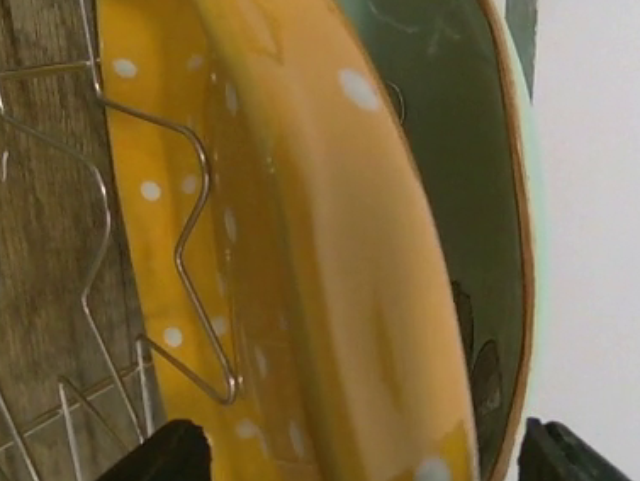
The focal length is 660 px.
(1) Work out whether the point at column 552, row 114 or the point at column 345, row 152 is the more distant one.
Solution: The point at column 552, row 114.
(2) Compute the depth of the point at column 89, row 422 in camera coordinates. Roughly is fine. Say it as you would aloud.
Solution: Twenty-six centimetres.
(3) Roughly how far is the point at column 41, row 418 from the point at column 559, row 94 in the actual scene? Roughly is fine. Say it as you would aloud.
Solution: Thirty-five centimetres.
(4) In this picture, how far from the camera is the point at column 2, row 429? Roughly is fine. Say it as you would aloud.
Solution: Twenty-four centimetres.
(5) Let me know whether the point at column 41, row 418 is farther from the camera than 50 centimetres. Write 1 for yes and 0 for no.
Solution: 0
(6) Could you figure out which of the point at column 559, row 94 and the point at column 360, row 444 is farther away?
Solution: The point at column 559, row 94.
